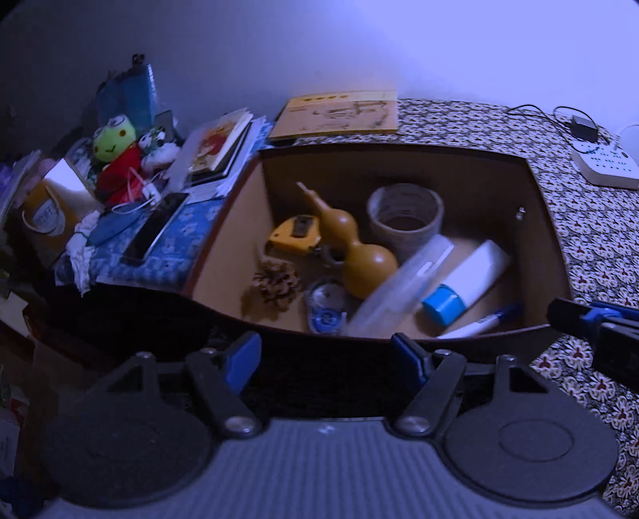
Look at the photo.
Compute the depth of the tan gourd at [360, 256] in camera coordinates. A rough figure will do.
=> 29 cm
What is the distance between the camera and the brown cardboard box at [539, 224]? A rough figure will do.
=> 23 cm
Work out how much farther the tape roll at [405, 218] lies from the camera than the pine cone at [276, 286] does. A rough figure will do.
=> 6 cm
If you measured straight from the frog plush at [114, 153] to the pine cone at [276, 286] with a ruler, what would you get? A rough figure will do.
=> 62 cm
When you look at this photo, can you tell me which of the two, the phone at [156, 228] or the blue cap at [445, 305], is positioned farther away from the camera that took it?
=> the phone
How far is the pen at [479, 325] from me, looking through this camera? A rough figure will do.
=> 26 cm
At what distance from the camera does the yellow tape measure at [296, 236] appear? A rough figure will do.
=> 36 cm
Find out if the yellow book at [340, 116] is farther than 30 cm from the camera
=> yes
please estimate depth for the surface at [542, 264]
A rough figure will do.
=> 22 cm
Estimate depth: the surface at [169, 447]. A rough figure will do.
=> 5 cm
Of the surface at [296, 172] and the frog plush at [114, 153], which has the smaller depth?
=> the surface at [296, 172]
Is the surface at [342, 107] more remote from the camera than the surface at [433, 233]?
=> yes
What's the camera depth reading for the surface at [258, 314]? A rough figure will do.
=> 33 cm
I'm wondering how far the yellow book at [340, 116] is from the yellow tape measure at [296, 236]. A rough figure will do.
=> 33 cm
